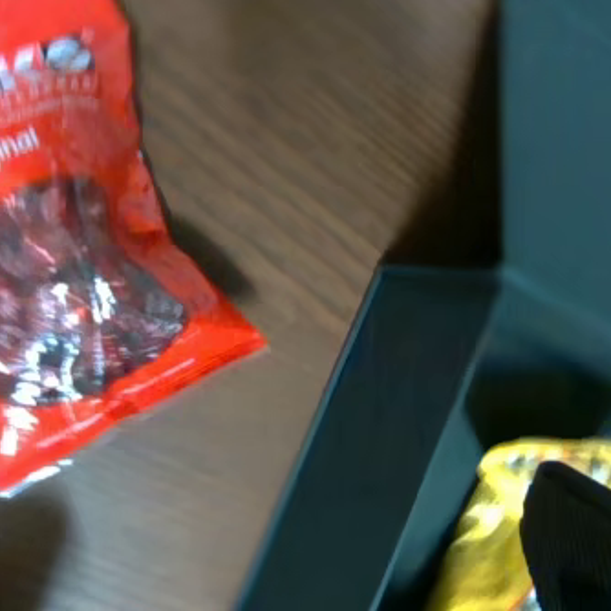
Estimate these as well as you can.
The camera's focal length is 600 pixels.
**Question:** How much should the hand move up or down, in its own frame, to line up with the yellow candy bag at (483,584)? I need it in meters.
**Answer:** Go 0.176 m down.

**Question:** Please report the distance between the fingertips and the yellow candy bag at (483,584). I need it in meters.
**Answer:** That's about 0.238 m.

